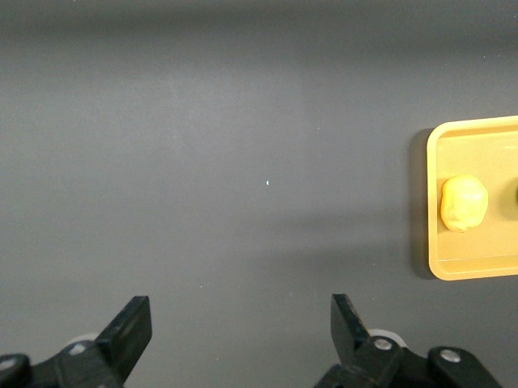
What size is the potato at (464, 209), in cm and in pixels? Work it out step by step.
True size ≈ 8.9 cm
Edge pixels: (464, 175), (464, 231)
Size in pixels = 231 − 175 = 56 px
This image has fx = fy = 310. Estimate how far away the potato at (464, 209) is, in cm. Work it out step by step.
Distance = focal length × true size ÷ size in pixels = 310 × 8.9 ÷ 56 = 49.3 cm
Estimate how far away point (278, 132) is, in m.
0.519
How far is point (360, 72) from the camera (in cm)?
50.6
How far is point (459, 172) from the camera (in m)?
0.522
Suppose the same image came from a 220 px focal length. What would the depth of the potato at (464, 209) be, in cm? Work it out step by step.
Distance = focal length × true size ÷ size in pixels = 220 × 8.9 ÷ 56 = 35.0 cm
